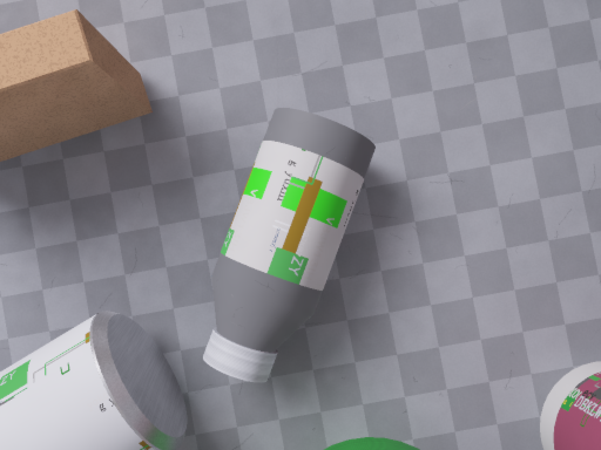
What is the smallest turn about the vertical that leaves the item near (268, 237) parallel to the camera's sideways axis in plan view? Roughly 69°.
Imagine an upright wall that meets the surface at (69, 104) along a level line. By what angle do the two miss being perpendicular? Roughly 90°.
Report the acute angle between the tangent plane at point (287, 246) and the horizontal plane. Roughly 8°.
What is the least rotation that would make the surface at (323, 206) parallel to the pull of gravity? Roughly 61°.
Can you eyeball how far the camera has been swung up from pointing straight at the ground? Roughly 2°.
